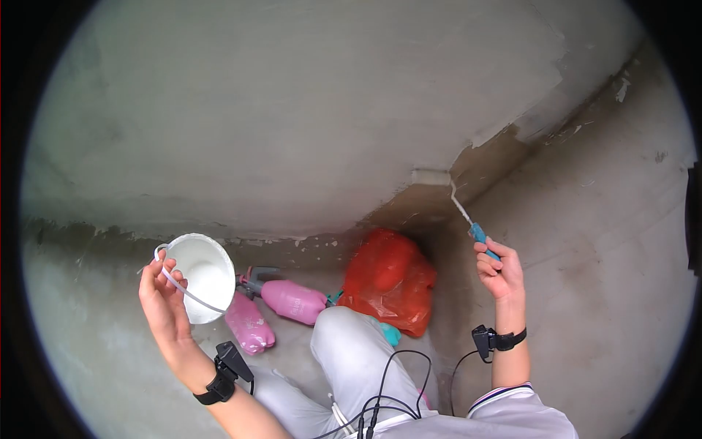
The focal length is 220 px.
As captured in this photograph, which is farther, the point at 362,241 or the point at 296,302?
the point at 362,241

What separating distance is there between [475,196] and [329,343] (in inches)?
24.27

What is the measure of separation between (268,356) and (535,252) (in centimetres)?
92.4

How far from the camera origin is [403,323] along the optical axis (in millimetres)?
778

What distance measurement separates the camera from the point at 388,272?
818mm

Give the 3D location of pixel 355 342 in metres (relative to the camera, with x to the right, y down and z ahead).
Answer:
(-0.016, 0.297, 0.484)

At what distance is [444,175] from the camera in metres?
0.54

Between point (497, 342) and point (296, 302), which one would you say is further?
point (296, 302)

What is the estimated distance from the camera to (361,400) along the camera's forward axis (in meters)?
0.38

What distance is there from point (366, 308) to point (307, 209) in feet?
1.39

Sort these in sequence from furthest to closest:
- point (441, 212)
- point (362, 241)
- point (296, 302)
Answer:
point (362, 241), point (441, 212), point (296, 302)

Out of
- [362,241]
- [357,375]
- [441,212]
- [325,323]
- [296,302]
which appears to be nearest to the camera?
[357,375]

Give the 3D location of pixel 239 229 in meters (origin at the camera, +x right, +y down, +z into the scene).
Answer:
(-0.445, 0.036, 0.727)

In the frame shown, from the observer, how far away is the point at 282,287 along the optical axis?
67.4cm

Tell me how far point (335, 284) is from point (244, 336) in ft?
1.38

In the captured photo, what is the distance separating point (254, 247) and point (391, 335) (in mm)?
610

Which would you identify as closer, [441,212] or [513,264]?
[513,264]

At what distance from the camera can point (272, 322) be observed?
0.71 meters

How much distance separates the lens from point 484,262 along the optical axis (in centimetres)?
35.5

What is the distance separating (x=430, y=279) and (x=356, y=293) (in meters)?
0.29

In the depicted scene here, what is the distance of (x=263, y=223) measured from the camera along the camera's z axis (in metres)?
0.71

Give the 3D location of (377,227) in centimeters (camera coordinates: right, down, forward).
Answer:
(5.6, 3.1, 85.7)

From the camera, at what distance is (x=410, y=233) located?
1006 millimetres
